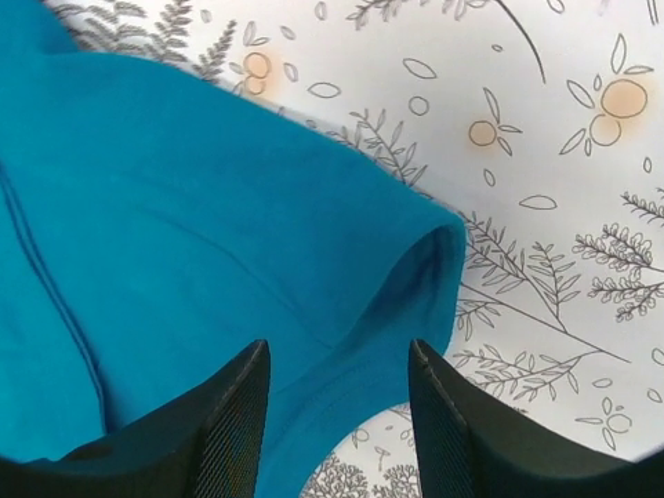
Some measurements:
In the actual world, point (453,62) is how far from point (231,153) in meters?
~0.079 m
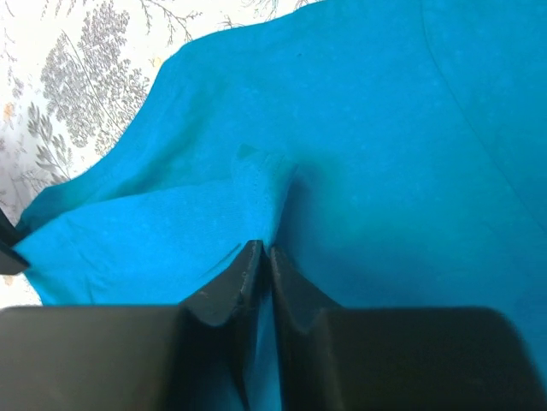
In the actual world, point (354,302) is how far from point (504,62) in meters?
~0.121 m
